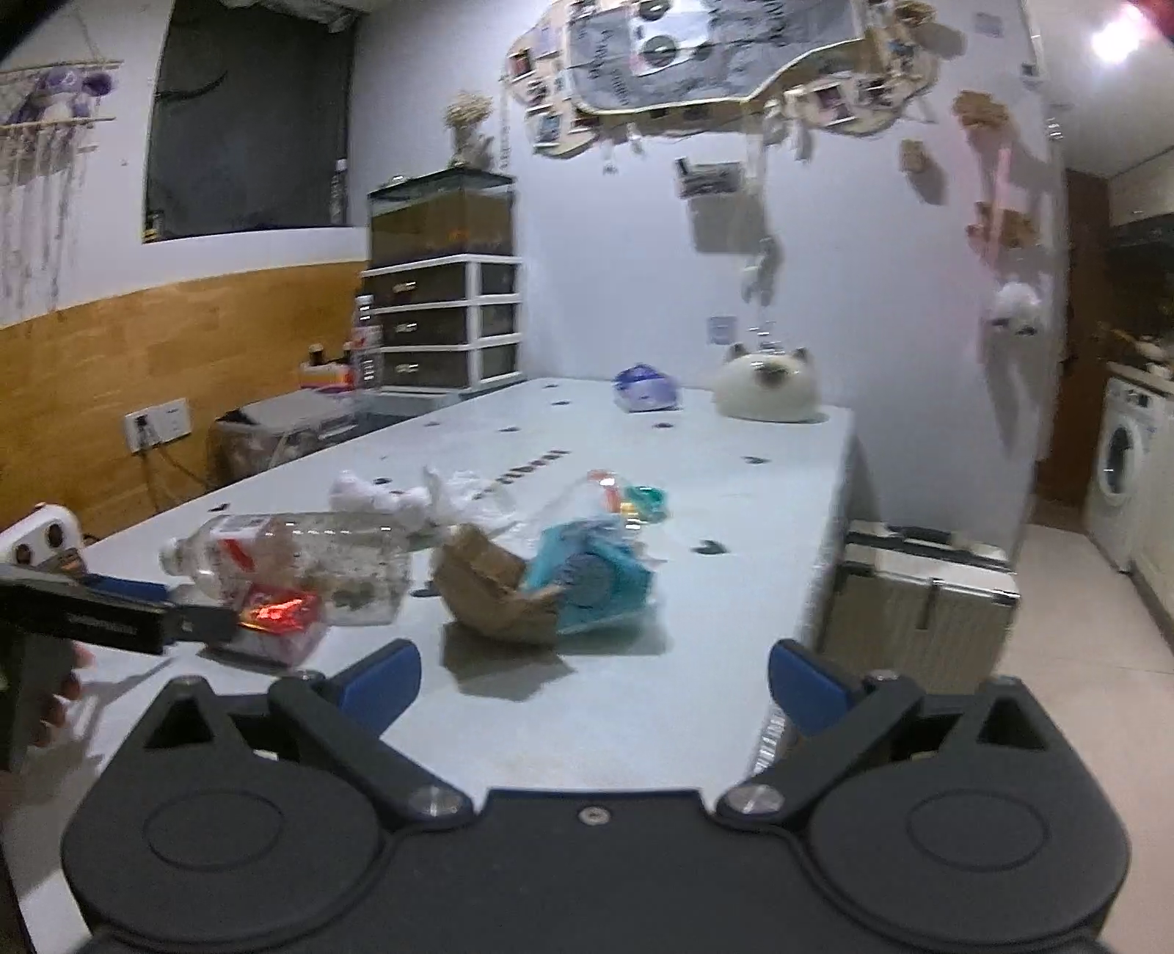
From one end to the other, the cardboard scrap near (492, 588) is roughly 8cm.
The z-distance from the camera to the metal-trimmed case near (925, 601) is 78cm.
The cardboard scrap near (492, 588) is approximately 5cm in width.
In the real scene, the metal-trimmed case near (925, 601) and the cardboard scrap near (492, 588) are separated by 78cm, point to point.
